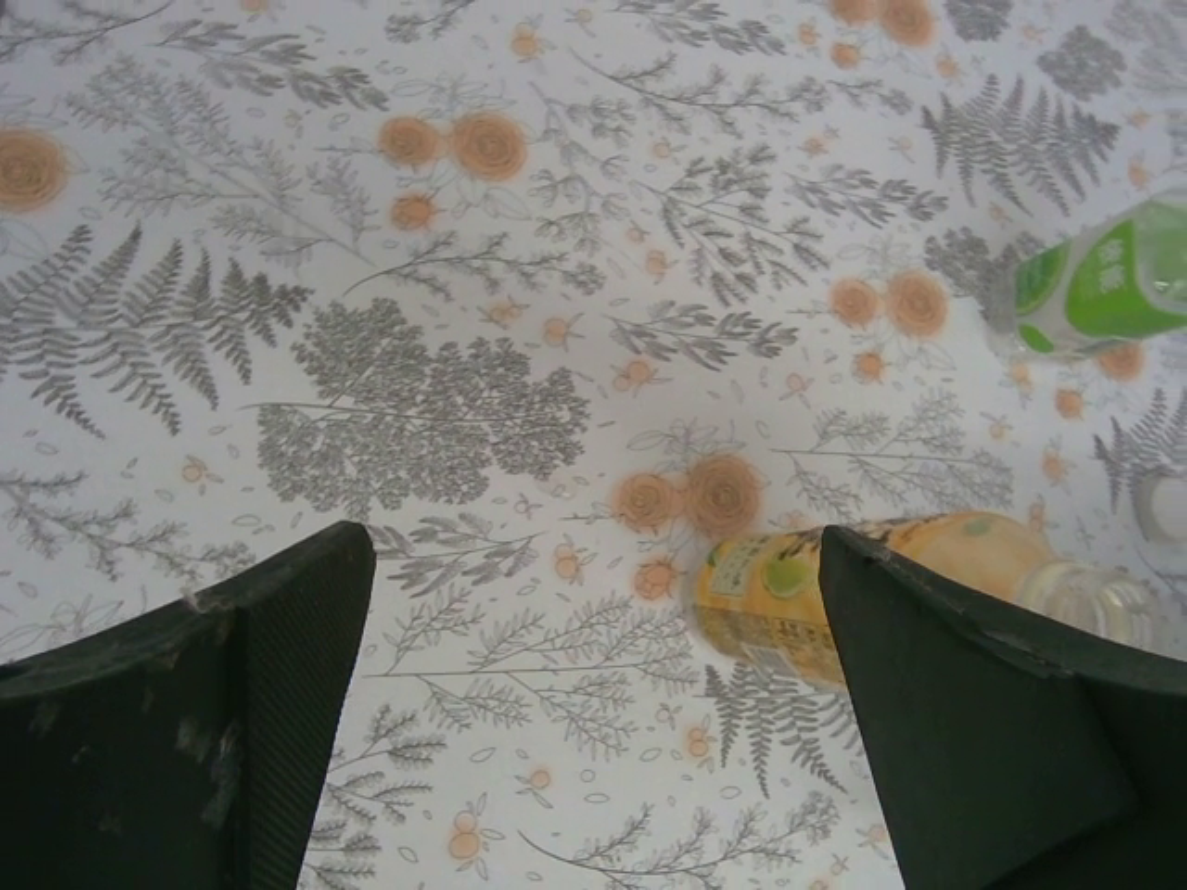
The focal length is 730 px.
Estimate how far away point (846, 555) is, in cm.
13.1
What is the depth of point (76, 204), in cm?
33.0
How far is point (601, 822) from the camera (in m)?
0.338
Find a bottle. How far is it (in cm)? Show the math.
Position in the image: (1106, 288)
Endpoints: (1080, 233), (1114, 343)
Span in pixels = √((1114 − 1080)² + (343 − 233)²) = 115 px
Actual span ≈ 6.0 cm
Distance from the camera = focal length × actual span / span in pixels = 730 × 6.0 / 115 = 38.1 cm
